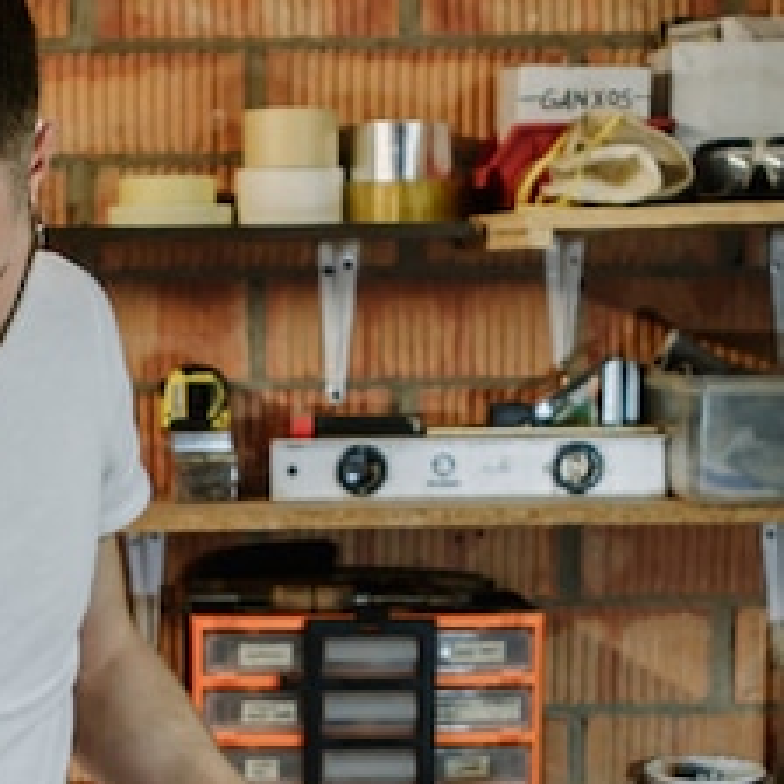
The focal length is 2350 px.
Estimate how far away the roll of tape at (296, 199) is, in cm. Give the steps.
Edges: (234, 196), (344, 197)
Real size ≈ 13.5 cm
Size in the image = sqrt((344 - 234)^2 + (197 - 196)^2) = 110 px
Depth = focal length * real size / size in the image = 2350 * 13.5 / 110 = 288.4 cm
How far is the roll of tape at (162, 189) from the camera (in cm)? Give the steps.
Edges: (117, 189), (218, 189)
Real size ≈ 12.5 cm
Size in the image = 218 - 117 = 101 px
Depth = focal length * real size / size in the image = 2350 * 12.5 / 101 = 290.8 cm
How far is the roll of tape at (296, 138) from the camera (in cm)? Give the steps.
Edges: (241, 138), (339, 138)
Real size ≈ 12.1 cm
Size in the image = 339 - 241 = 98 px
Depth = focal length * real size / size in the image = 2350 * 12.1 / 98 = 290.2 cm
